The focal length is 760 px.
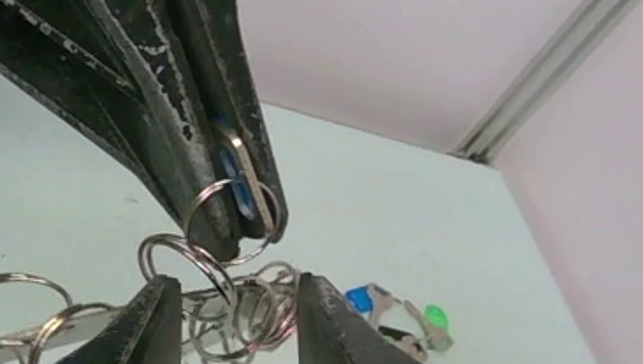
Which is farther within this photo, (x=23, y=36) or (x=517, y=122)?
(x=517, y=122)

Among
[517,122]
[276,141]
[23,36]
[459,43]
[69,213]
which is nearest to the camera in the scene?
[23,36]

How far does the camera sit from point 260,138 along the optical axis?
0.143m

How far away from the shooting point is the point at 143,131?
15.2 cm

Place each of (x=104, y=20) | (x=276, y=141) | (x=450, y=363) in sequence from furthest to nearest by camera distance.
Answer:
1. (x=276, y=141)
2. (x=450, y=363)
3. (x=104, y=20)

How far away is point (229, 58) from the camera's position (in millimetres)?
136

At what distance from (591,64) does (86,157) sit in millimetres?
552

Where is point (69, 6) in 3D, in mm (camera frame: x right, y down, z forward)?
(-50, -35, 145)

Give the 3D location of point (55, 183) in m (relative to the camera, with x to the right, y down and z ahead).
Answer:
(-0.199, 0.001, 0.545)

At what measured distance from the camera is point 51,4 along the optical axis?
0.146m

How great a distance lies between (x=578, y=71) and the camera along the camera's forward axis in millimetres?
858

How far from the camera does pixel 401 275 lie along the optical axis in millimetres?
685

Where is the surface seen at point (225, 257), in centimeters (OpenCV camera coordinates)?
(-1.9, 1.5, 14.5)

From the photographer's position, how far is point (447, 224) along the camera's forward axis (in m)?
0.778

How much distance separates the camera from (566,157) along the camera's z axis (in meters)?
0.846

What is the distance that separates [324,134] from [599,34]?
0.318 metres

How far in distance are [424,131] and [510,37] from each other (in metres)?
0.149

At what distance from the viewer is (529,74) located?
0.893 metres

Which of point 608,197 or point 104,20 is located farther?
point 608,197

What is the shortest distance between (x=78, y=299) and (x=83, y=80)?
0.359 meters

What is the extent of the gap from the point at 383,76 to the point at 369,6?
97 millimetres

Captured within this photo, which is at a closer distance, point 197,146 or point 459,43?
point 197,146

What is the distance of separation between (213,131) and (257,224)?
2.0 centimetres
